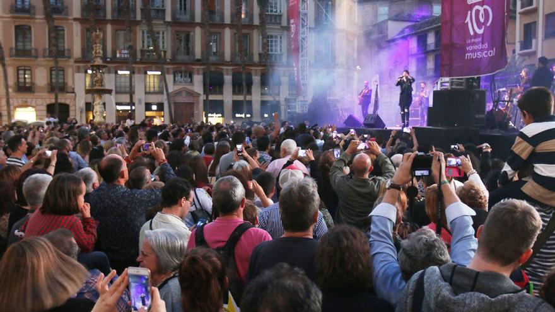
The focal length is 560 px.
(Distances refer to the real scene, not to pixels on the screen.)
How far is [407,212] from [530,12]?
117 feet

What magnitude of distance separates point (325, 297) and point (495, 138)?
1042 cm

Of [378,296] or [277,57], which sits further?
[277,57]

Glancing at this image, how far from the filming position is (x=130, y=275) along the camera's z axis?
223 centimetres

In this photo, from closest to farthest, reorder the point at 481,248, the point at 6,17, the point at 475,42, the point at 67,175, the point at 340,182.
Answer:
the point at 481,248
the point at 67,175
the point at 340,182
the point at 475,42
the point at 6,17

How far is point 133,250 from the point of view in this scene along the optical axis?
4.96 meters

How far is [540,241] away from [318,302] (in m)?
2.41

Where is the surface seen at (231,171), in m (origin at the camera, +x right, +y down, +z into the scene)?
(-0.45, 0.16, 5.56)

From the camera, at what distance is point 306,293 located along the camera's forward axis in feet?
6.90

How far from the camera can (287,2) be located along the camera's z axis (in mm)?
51938

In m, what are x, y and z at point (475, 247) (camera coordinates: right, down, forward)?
(1.04, 0.48, 2.97)

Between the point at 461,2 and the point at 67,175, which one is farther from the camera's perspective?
the point at 461,2

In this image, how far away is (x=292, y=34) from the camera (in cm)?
3238

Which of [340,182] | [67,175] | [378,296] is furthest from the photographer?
[340,182]

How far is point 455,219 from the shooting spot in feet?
10.3

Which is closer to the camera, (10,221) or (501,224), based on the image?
(501,224)

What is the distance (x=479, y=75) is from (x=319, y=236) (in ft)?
30.6

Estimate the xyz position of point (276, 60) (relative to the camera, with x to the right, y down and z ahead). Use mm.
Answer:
(-87, -8859, 52031)

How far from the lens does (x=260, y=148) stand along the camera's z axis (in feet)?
31.1

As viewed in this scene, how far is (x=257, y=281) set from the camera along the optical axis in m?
2.20

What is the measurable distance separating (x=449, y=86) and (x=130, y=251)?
10853 millimetres

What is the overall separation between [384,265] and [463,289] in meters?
0.68

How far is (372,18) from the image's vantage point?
5425 cm
